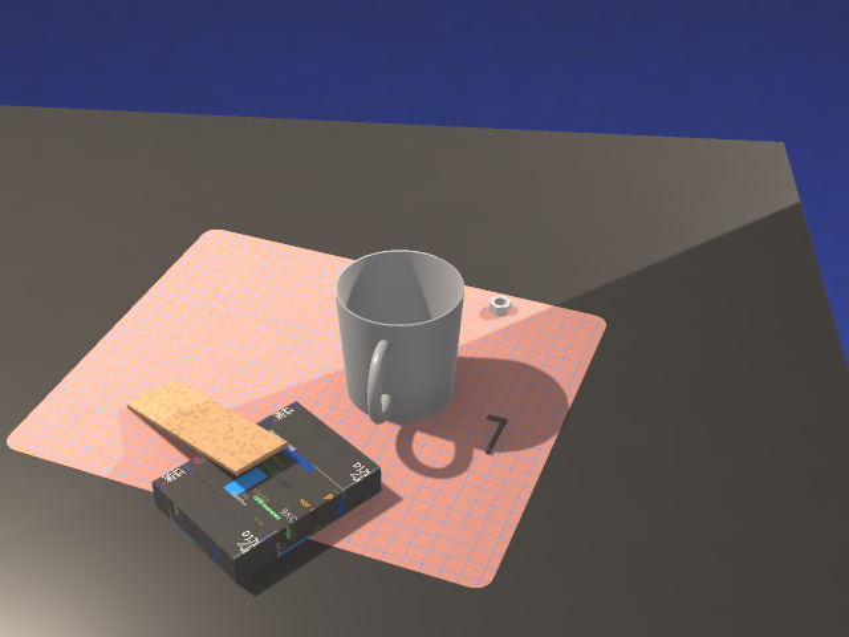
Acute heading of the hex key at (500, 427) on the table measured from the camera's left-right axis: 68°
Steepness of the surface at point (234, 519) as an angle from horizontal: 0°
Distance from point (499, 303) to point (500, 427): 15.7 cm
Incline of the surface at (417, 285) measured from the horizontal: 86°
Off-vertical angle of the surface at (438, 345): 4°
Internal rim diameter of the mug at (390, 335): 9.2 cm
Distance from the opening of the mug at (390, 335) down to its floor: 8.8 cm
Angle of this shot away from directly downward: 53°
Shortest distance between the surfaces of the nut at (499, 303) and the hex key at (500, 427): 12.7 cm
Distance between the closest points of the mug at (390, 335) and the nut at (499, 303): 7.9 cm
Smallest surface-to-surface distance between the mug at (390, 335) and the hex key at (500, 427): 3.4 cm
